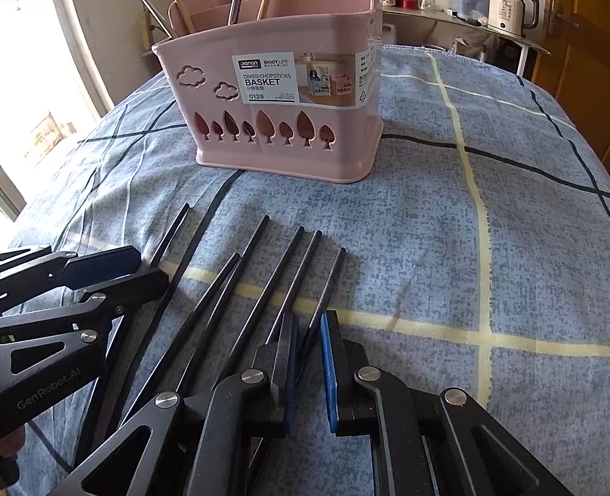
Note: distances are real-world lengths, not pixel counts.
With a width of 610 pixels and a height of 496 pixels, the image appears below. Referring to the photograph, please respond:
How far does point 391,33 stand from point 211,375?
4.849ft

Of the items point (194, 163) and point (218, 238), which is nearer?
point (218, 238)

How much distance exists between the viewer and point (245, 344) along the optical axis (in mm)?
124

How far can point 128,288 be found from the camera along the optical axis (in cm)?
12.1

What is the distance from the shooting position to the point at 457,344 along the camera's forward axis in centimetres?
10.9

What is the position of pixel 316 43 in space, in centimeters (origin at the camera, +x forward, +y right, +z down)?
(11.1, 0.6, -10.2)

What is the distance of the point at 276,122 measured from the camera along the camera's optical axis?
6.50 inches

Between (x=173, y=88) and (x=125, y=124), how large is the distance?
22.5 cm

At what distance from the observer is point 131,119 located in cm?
31.2

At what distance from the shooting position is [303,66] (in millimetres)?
125

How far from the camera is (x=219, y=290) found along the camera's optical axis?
0.143 m

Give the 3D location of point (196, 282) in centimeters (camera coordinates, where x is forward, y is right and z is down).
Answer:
(14.7, -6.1, 1.9)

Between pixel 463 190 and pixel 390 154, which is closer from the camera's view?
pixel 463 190

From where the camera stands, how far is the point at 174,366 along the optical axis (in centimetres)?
12.0

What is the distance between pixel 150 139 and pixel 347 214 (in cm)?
24.1

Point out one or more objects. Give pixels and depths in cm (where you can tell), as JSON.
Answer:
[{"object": "bright window", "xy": [1, 39]}, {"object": "kettle", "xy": [512, 7]}, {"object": "pink divided chopstick basket", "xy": [290, 97], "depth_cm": 14.6}, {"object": "wooden door", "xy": [602, 39]}, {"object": "blue checked cloth", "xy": [512, 219], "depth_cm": 14.4}]

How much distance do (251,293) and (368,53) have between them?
0.143 metres

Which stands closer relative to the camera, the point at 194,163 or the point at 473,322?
the point at 473,322
